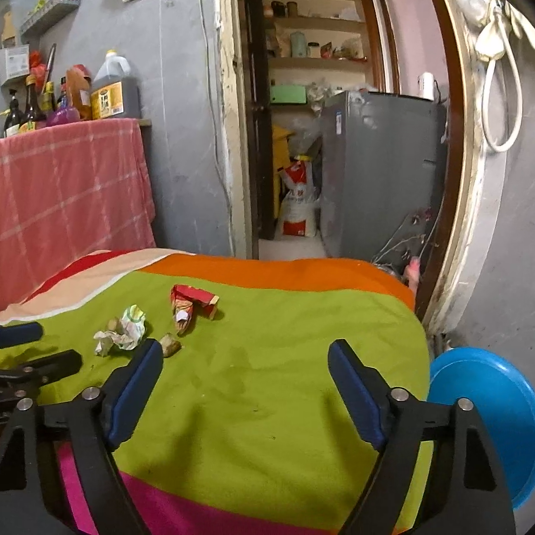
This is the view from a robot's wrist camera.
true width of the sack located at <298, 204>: 7.7 inches
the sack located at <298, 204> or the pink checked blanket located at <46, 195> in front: the pink checked blanket
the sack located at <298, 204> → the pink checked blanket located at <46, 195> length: 54.3 inches
